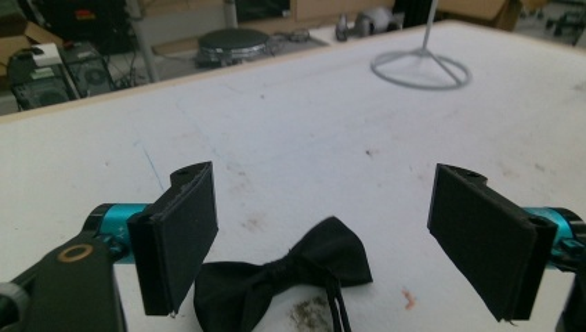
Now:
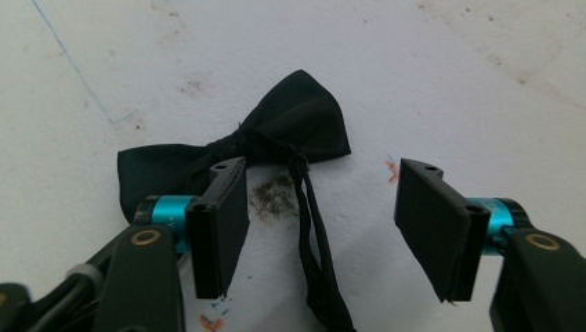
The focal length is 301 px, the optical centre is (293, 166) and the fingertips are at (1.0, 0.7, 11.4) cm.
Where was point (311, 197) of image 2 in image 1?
[343, 311]
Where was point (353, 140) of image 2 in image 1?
[374, 272]
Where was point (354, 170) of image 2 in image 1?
[376, 297]
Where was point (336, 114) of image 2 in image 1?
[360, 248]
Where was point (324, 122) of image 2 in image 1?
[351, 254]
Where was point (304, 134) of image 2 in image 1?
[336, 263]
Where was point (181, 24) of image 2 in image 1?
[246, 180]
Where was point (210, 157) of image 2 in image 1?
[266, 273]
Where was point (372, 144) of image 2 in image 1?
[390, 276]
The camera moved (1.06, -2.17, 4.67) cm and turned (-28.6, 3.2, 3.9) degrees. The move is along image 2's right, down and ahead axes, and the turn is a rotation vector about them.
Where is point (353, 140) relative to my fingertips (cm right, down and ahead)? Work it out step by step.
Match in image 1: (374, 272)
Lens distortion: small
Corrected for the turn = (374, 272) rotated by (28.6, -3.2, -3.9) degrees = (355, 112)
Parallax in y = 112 − 140 = -28 px
Pixels from centre = 112 − 166 = -54 px
Depth = (focal length × move down − pixels from centre × move ahead) ÷ parallax = (301 × (-2.17) − (-54) × 4.67) ÷ (-28) = (-653.17 − (-252.18)) ÷ (-28) = -400.99 ÷ (-28) = 14.3 cm
Right of the camera = (x − centre x) × depth ÷ focal length = (353 − 293) × 14.3 ÷ 301 = 2.9 cm
Down from the camera = (y − centre y) × depth ÷ focal length = (140 − 166) × 14.3 ÷ 301 = -1.2 cm
Offset = (right, down, depth) − fingertips = (2.9, -1.2, 14.3) − (1.0, 0.7, 11.4) = (1.9, -1.9, 2.9) cm
If I closed now, would that point be between the fingertips? no
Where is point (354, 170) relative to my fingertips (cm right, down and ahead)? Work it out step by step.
Match in image 1: (376, 297)
Lens distortion: small
Corrected for the turn = (376, 297) rotated by (28.6, -3.2, -3.9) degrees = (355, 134)
Parallax in y = 134 − 170 = -36 px
Pixels from centre = 134 − 166 = -32 px
Depth = (focal length × move down − pixels from centre × move ahead) ÷ parallax = (301 × (-2.17) − (-32) × 4.67) ÷ (-36) = (-653.17 − (-149.44)) ÷ (-36) = -503.73 ÷ (-36) = 14.0 cm
Right of the camera = (x − centre x) × depth ÷ focal length = (354 − 293) × 14.0 ÷ 301 = 2.8 cm
Down from the camera = (y − centre y) × depth ÷ focal length = (170 − 166) × 14.0 ÷ 301 = 0.2 cm
Offset = (right, down, depth) − fingertips = (2.8, 0.2, 14.0) − (1.0, 0.7, 11.4) = (1.8, -0.5, 2.6) cm
If I closed now, would that point be between the fingertips? no
